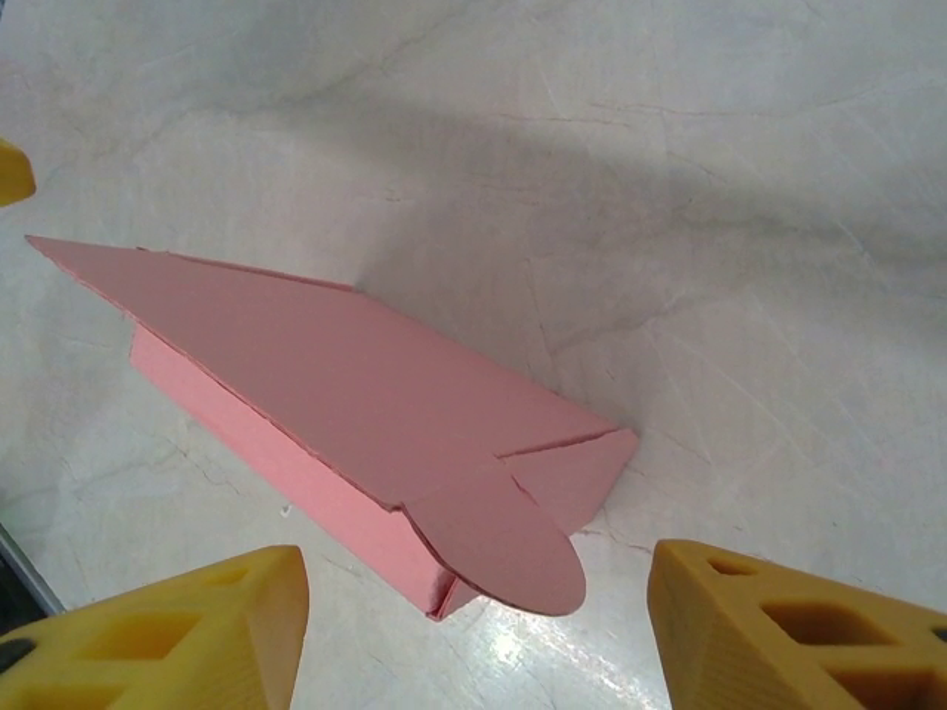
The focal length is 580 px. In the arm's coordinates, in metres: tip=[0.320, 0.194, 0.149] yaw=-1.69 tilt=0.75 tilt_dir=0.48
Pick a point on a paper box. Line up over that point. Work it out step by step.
Paper box: at (449, 469)
Where the gripper would land: (501, 564)
Offset right in the image ≈ -0.016 m
Offset up in the image ≈ 0.015 m
Image right, in the arm's axes = (cos(yaw), sin(yaw)) = (cos(-1.69), sin(-1.69)) = (-0.119, -0.993)
Image up, in the arm's axes = (-sin(yaw), cos(yaw)) = (0.993, -0.119)
Move = offset right * image right + offset up * image up = -0.016 * (-0.119, -0.993) + 0.015 * (0.993, -0.119) = (0.017, 0.014) m
Goal = tip + move = (0.320, 0.194) + (0.017, 0.014) = (0.337, 0.208) m
Length of the move = sqrt(0.017^2 + 0.014^2) = 0.022 m
Lined up before the move (within 0.02 m)? 0.022 >= 0.02, so no
